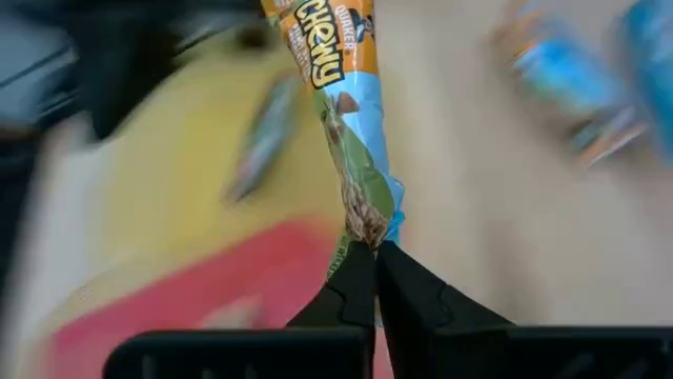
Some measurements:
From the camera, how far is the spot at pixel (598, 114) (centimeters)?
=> around 19.5 cm
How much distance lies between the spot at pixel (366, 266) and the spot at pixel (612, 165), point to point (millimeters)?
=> around 197 mm
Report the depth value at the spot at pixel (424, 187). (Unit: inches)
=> around 9.5 in
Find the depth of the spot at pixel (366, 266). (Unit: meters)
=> around 0.086 m
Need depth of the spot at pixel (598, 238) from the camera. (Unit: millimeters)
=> around 194 mm
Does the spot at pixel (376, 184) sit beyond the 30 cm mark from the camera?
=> no
